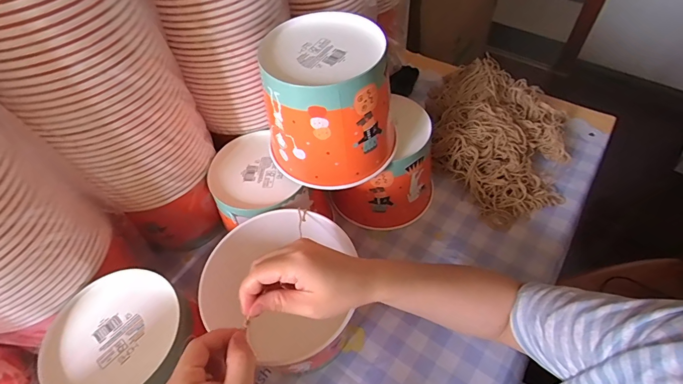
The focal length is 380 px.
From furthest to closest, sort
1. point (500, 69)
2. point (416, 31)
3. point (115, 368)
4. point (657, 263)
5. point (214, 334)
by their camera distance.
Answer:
point (416, 31) > point (657, 263) > point (500, 69) > point (115, 368) > point (214, 334)

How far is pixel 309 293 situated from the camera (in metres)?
0.309

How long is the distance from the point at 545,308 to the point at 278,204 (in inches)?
11.78

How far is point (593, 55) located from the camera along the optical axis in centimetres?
229.5

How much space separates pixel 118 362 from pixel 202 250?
0.225 m

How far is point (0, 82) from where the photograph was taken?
0.961 feet

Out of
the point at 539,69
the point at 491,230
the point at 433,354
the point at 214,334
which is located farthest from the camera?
the point at 539,69

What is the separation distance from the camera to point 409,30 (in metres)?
1.120

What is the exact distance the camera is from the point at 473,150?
0.573 metres

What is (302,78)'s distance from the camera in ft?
1.221

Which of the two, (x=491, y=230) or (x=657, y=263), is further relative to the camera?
(x=657, y=263)

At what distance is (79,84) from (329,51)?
0.228m

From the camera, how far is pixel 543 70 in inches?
84.01

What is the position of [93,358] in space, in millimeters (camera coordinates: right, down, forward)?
(-235, 158, 359)

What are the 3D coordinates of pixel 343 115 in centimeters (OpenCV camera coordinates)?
(0.2, -7.5, 37.3)

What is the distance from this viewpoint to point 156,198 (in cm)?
44.3

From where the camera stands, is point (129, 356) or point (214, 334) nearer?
point (214, 334)

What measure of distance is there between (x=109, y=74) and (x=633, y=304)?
480 mm

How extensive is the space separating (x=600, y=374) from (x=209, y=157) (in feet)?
1.499

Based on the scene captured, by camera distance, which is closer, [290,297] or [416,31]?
[290,297]

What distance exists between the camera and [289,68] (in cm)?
38.5

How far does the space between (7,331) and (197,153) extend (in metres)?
0.256

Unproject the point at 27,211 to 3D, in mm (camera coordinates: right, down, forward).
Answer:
(-269, 17, 325)
